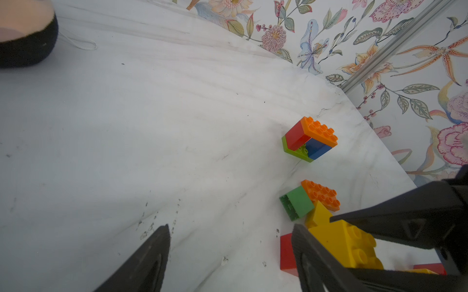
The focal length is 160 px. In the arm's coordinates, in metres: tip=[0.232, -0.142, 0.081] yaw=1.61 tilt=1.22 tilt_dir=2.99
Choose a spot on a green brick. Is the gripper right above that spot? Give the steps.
Green brick: at (296, 203)
Spot straight below the gripper: (194, 253)
Offset right in the image ≈ 0.121 m
Offset up in the image ≈ 0.057 m
Image right, in the arm's axes = (cos(yaw), sin(yaw)) = (cos(1.61), sin(1.61)) = (-0.039, 0.999)
Image up, in the arm's axes = (-sin(yaw), cos(yaw)) = (-0.999, -0.039)
Move = offset right × image right + offset up × image up = 0.121 × (-0.039, 0.999) + 0.057 × (-0.999, -0.039) = (-0.062, 0.119) m
Target = tip + move = (0.232, -0.142) + (-0.062, 0.119) = (0.170, -0.023) m
Distance to move = √((-0.062)² + 0.119²) = 0.134 m
Lined up (within 0.02 m)? 0.134 ≥ 0.02, so no
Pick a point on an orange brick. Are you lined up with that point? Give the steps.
Orange brick: at (321, 195)
Spot straight below the gripper: (194, 253)
Offset right in the image ≈ 0.178 m
Offset up in the image ≈ 0.079 m
Image right, in the arm's axes = (cos(yaw), sin(yaw)) = (cos(1.61), sin(1.61)) = (-0.039, 0.999)
Image up, in the arm's axes = (-sin(yaw), cos(yaw)) = (-0.999, -0.039)
Move = offset right × image right + offset up × image up = 0.178 × (-0.039, 0.999) + 0.079 × (-0.999, -0.039) = (-0.086, 0.175) m
Target = tip + move = (0.232, -0.142) + (-0.086, 0.175) = (0.146, 0.033) m
Distance to move = √((-0.086)² + 0.175²) = 0.195 m
Lined up (within 0.02 m)? 0.195 ≥ 0.02, so no
